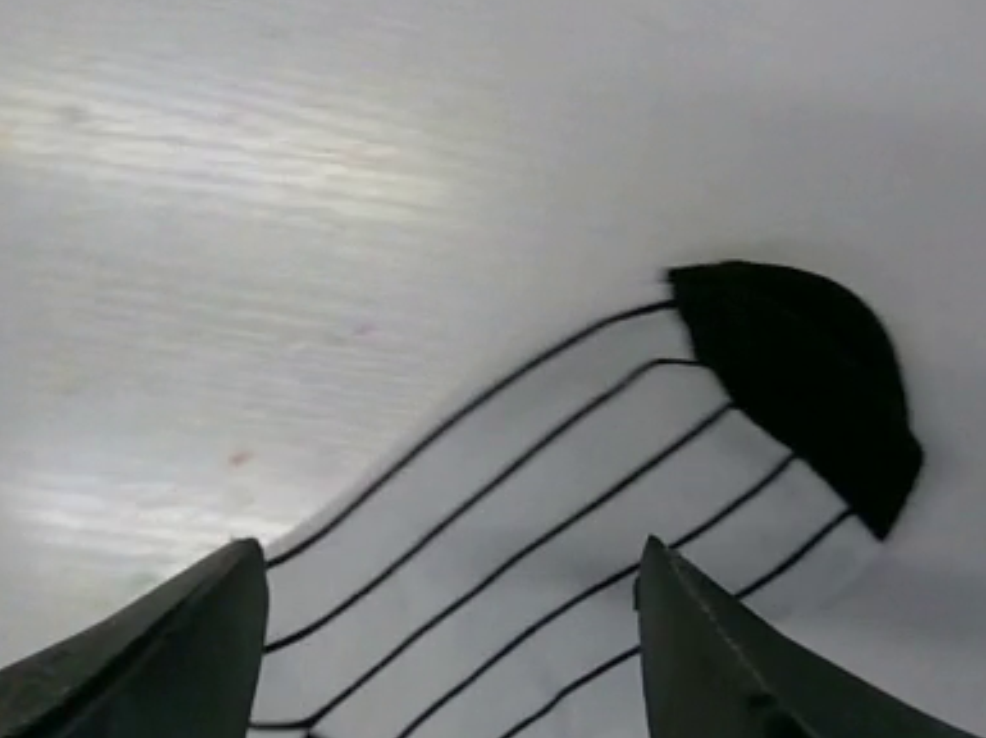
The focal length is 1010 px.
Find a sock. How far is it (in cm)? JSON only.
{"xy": [454, 644], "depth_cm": 23.4}
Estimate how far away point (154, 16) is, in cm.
22.1
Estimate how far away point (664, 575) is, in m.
0.132
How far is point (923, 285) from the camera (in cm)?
21.0
